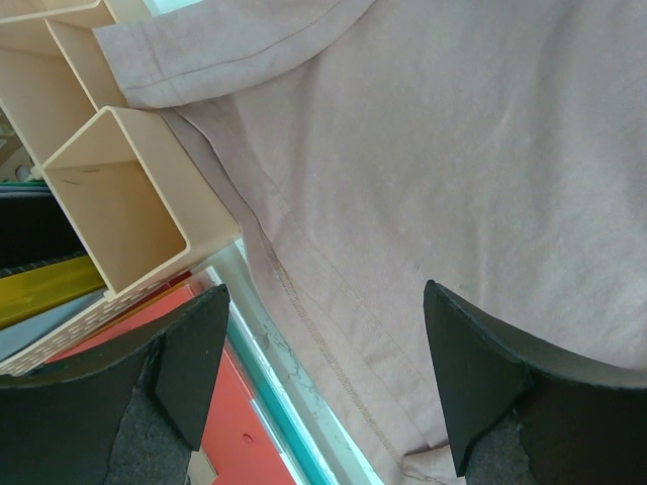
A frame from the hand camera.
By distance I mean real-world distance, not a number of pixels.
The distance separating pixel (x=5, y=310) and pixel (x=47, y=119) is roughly 0.117 meters.
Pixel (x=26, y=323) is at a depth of 0.203 meters.
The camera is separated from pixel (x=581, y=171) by 0.216 meters.
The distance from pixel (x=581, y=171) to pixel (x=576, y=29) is 0.073 meters.
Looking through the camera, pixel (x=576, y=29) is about 0.203 meters away.
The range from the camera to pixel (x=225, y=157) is 0.257 meters.
